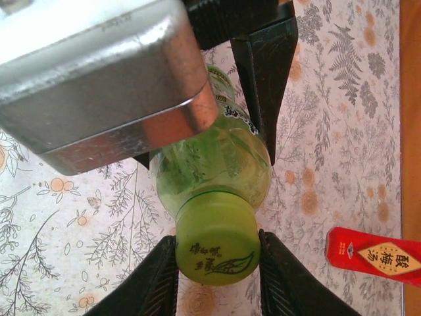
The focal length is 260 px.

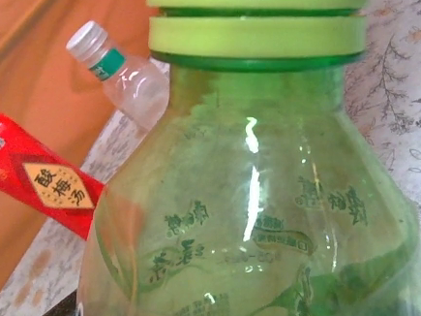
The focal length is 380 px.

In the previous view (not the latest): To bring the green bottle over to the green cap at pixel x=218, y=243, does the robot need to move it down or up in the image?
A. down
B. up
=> A
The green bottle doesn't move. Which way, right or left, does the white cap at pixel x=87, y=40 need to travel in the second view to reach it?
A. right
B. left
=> A
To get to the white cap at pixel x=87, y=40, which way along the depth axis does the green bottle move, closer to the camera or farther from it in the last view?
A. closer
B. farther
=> B
